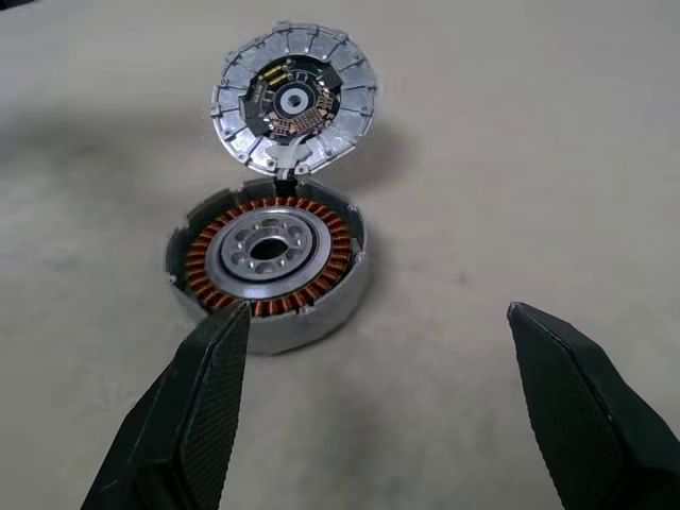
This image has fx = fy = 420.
est. distance the spoked rotor located at [268, 252] to the motor housing located at [293, 103]: 80 mm
front-most of the spoked rotor located at [268, 252], the spot at pixel [201, 389]: the spot at pixel [201, 389]
distance from camera to the spot at pixel [126, 243]: 225 mm
camera-nearest of the spot at pixel [345, 428] and the spot at pixel [84, 235]: the spot at pixel [345, 428]
camera proximity the spot at pixel [430, 189] vs the spot at pixel [40, 336]: the spot at pixel [40, 336]
lens-to-motor housing located at [293, 103] distance: 215 mm
the spot at pixel [84, 238] range from camera: 232 mm
